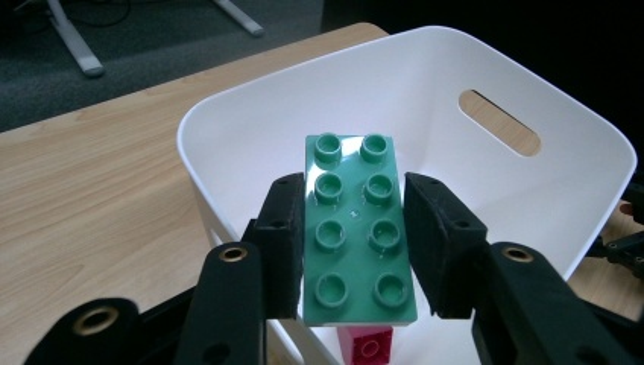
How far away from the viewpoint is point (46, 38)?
1.37 meters

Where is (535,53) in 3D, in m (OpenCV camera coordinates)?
(0.503, -0.305, 0.773)

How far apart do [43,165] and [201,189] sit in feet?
0.85

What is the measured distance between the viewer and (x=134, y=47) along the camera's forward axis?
143.5 centimetres

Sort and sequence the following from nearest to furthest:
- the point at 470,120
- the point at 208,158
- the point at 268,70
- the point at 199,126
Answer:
the point at 199,126 < the point at 208,158 < the point at 470,120 < the point at 268,70

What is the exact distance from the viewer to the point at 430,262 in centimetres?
8.3

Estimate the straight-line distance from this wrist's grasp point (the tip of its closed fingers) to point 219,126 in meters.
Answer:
0.11

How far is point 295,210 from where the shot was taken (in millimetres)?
86

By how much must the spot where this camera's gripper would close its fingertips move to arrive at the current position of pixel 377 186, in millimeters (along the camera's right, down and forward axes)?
(11, -6, 7)

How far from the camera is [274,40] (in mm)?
1663

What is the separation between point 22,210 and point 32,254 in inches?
1.80

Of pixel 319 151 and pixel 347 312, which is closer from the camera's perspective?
pixel 347 312

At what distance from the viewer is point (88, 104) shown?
3.938 ft

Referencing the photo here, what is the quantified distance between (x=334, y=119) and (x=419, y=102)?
10.4 centimetres

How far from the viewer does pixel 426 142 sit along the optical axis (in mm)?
355

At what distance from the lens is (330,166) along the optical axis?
13.1 centimetres

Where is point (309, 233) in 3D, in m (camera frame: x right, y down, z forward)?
(-0.004, 0.016, 0.104)

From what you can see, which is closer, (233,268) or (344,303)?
(233,268)

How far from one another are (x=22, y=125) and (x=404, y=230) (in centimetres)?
144.6

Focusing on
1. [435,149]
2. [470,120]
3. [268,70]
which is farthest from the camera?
[268,70]

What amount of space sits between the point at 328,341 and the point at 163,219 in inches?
6.86

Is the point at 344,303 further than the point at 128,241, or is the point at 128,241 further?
the point at 128,241

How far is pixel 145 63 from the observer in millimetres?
1389

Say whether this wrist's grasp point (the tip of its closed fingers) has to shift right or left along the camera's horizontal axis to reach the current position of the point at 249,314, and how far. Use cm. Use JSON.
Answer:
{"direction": "left", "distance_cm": 2.2}

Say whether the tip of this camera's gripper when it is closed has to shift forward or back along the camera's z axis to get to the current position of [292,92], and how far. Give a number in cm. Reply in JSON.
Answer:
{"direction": "forward", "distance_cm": 10.5}

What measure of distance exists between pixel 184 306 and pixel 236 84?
386 millimetres

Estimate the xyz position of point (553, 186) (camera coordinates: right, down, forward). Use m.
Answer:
(0.191, 0.003, 0.271)
